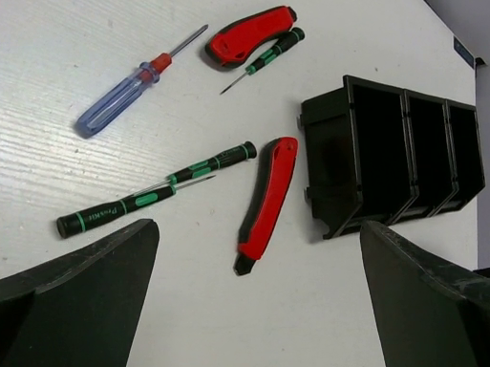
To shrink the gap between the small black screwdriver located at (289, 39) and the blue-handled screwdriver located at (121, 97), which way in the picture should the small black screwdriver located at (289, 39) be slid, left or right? left
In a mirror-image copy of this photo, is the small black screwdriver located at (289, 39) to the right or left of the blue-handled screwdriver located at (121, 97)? left
